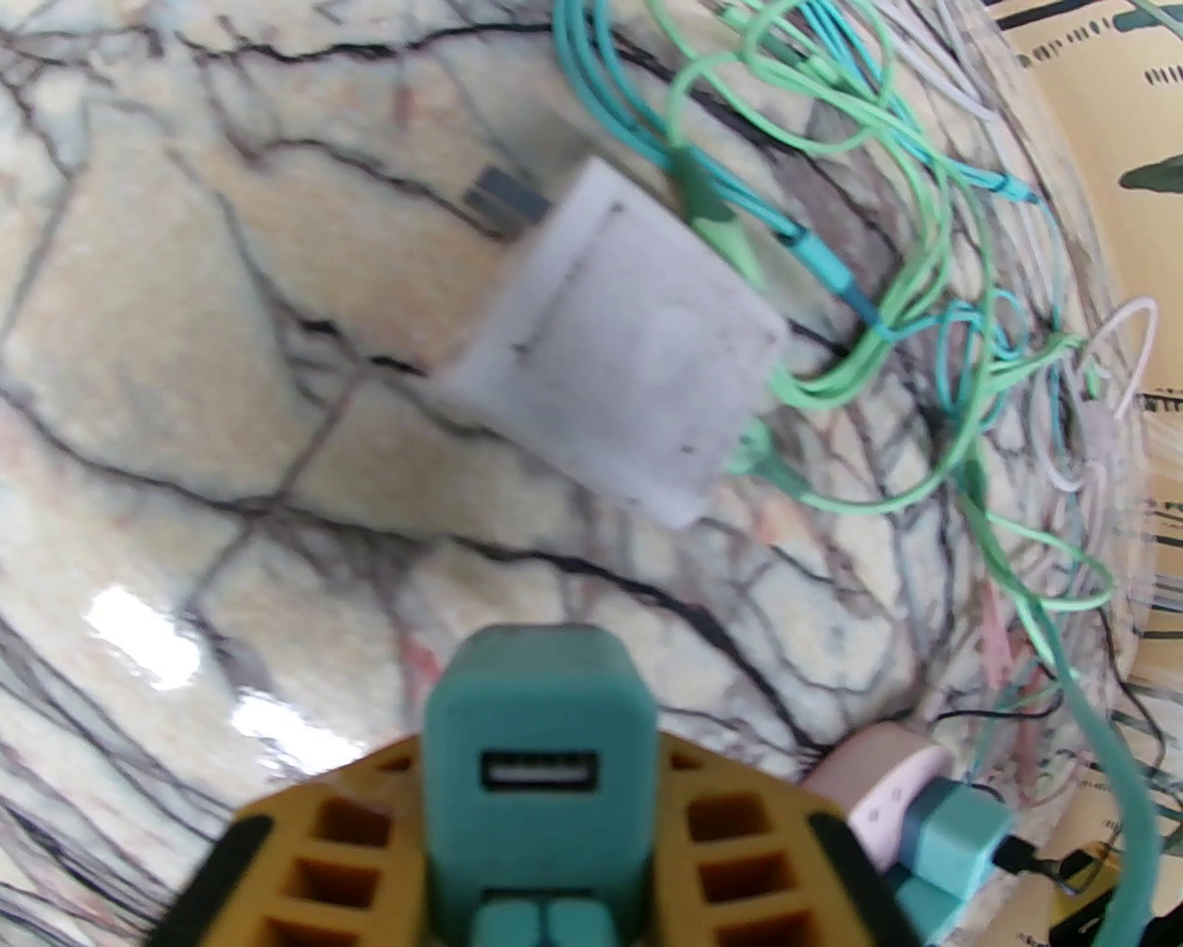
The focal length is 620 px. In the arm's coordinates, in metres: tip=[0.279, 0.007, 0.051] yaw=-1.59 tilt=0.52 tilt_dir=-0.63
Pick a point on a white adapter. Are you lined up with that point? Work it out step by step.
White adapter: at (619, 343)
Spot straight below the gripper: (442, 647)
Offset right in the picture ≈ 0.025 m
Offset up in the picture ≈ 0.065 m
Picture right, in the arm's axes = (cos(yaw), sin(yaw)) = (cos(-1.59), sin(-1.59)) = (-0.019, -1.000)
Picture up, in the arm's axes = (-sin(yaw), cos(yaw)) = (1.000, -0.019)
Move = offset right · picture right + offset up · picture up = 0.025 · (-0.019, -1.000) + 0.065 · (1.000, -0.019) = (0.065, -0.026) m
Goal = tip + move = (0.279, 0.007) + (0.065, -0.026) = (0.344, -0.019) m
Distance to move = √(0.065² + (-0.026)²) = 0.070 m
Lined up (within 0.02 m)? 0.070 ≥ 0.02, so no
